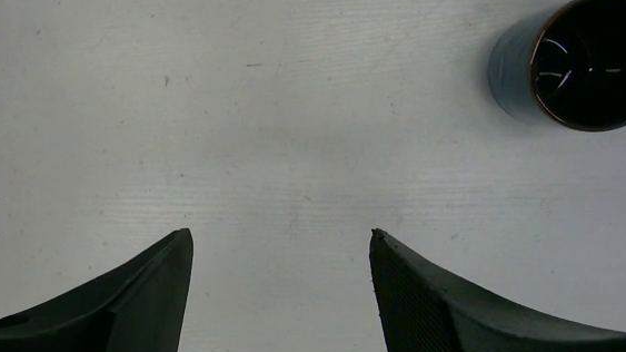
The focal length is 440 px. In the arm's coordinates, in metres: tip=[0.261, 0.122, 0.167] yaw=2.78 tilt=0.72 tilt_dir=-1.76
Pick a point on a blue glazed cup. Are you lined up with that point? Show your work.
Blue glazed cup: pixel (567, 64)
Spot straight below the gripper: (314, 164)
Error right in the picture ≈ 0.151 m
Error up in the picture ≈ 0.066 m
Picture right, in the arm's axes = (cos(yaw), sin(yaw)) = (cos(2.78), sin(2.78)) = (-0.935, 0.354)
Picture up, in the arm's axes = (-sin(yaw), cos(yaw)) = (-0.354, -0.935)
Move = error right · picture right + error up · picture up = 0.151 · (-0.935, 0.354) + 0.066 · (-0.354, -0.935) = (-0.165, -0.008) m
New position = tip + move = (0.261, 0.122) + (-0.165, -0.008) = (0.096, 0.114) m
Length of the move = √((-0.165)² + (-0.008)²) = 0.165 m
Lined up (within 0.02 m)? 0.165 ≥ 0.02, so no
